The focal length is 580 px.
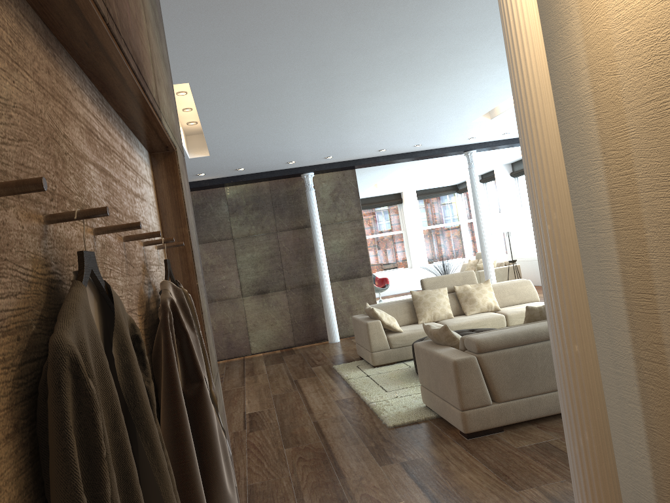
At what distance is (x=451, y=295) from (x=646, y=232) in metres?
5.67

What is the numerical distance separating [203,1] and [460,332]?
15.3 feet

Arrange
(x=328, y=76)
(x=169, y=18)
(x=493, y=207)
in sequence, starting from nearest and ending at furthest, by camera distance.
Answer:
(x=169, y=18)
(x=328, y=76)
(x=493, y=207)

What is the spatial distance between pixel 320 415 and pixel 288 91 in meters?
3.01

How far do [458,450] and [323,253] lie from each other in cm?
606

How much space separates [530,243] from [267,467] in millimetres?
11318

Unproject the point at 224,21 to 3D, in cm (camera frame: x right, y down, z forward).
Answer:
(-68, -142, 359)

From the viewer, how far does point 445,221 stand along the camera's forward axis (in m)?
18.0

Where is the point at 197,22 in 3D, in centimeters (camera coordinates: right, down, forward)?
(-84, -139, 354)

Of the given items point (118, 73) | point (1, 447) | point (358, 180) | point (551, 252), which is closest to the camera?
point (1, 447)

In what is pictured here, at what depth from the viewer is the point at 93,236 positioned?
1193 mm

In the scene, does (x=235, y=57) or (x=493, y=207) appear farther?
(x=493, y=207)

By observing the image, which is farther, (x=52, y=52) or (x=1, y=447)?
(x=52, y=52)

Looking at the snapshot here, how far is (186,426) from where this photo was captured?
5.02 ft

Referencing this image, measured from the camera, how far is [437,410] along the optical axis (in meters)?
4.71

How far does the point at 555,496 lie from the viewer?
3115 millimetres

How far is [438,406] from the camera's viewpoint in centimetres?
467

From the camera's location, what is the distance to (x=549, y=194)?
7.89 ft

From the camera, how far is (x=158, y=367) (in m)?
1.61

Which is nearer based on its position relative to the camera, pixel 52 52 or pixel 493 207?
pixel 52 52

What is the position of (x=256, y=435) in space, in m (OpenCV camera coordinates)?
(-0.69, 1.63, 5.14)

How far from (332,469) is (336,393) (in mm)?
2162

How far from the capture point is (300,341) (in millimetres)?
10011
